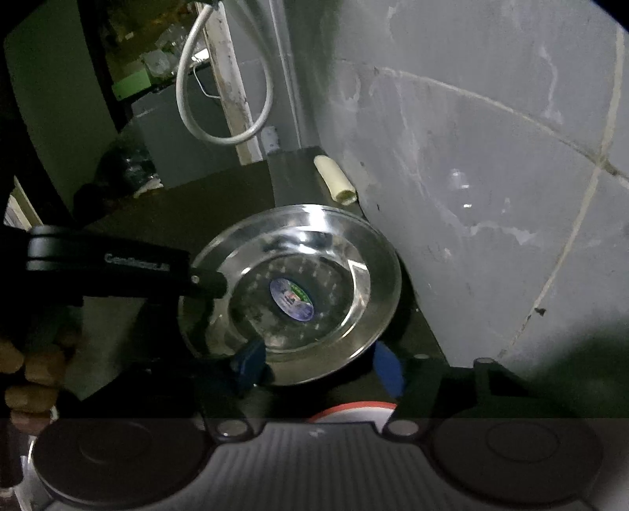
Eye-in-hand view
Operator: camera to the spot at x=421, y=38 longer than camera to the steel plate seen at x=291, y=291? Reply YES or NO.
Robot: NO
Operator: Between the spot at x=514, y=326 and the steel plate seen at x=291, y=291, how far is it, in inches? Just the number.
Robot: 5.5
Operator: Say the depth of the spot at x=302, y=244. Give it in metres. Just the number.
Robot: 0.216
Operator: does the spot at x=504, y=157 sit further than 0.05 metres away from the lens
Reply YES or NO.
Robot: YES
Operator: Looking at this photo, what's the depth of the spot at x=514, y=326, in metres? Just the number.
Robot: 0.096
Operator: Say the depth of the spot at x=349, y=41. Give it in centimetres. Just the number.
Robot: 16.0
